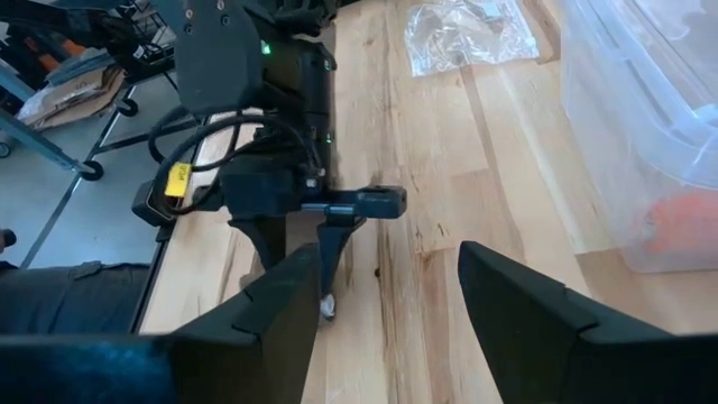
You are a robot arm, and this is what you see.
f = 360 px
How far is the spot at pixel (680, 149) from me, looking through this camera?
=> 6.2 inches.
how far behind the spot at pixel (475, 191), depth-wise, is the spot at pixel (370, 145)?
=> 3.4 inches.
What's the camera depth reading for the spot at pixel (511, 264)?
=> 3.4 inches.
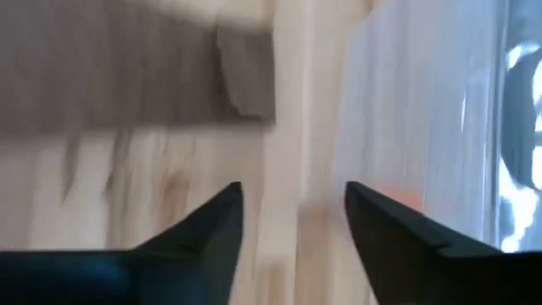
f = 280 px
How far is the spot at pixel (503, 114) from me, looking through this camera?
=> 14.0 inches.
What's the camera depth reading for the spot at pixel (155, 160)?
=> 9.3 inches.
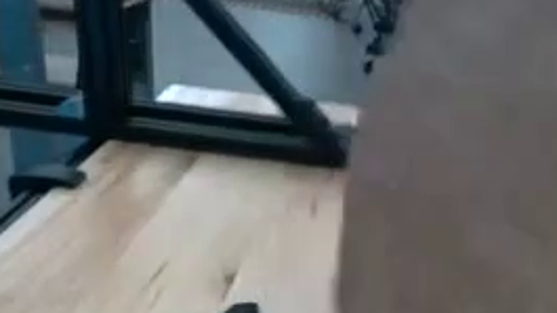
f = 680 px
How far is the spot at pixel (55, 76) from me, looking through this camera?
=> 65.4 inches.
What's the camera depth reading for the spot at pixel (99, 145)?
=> 27.2 inches.
